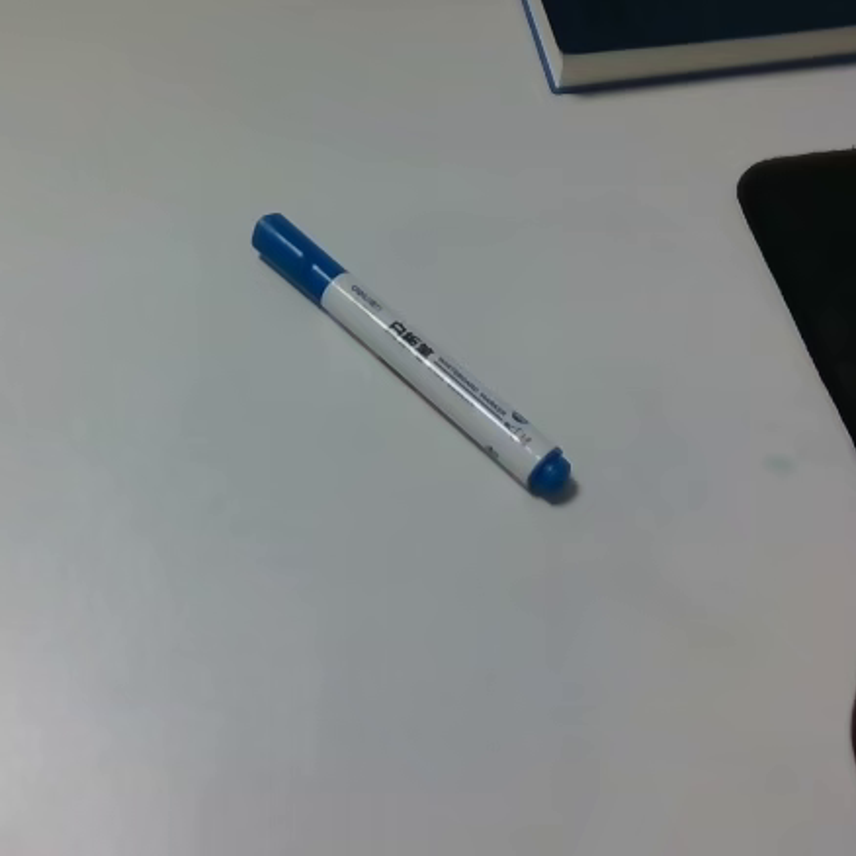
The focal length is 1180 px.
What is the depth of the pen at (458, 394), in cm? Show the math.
Real size ≈ 13.9 cm
Edges: (259, 221), (566, 488)
Apparent size = √((566 − 259)² + (488 − 221)²) = 407 px
Distance = focal length × real size ÷ apparent size = 1180 × 13.9 ÷ 407 = 40.3 cm
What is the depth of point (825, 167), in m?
0.447
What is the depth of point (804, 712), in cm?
34.0
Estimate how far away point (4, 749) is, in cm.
32.8
